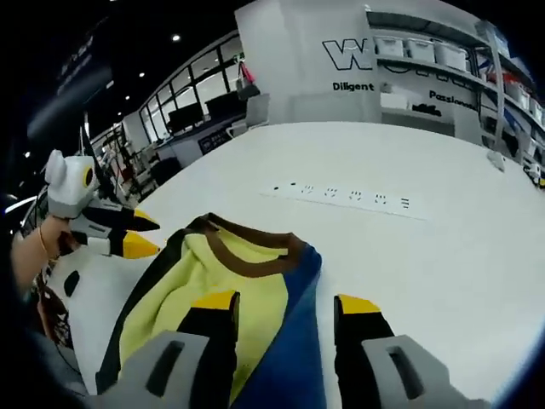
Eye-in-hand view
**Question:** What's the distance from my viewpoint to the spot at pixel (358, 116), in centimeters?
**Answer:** 77.5 centimeters.

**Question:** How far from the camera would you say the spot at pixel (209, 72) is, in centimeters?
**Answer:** 269.5 centimeters.

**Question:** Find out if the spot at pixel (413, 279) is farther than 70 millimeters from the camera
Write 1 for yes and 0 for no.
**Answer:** 1

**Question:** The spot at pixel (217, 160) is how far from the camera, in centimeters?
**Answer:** 57.6 centimeters.

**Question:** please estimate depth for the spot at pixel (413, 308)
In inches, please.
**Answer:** 4.7 inches.

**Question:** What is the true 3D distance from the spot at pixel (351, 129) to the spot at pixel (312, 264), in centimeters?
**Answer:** 59.0 centimeters.

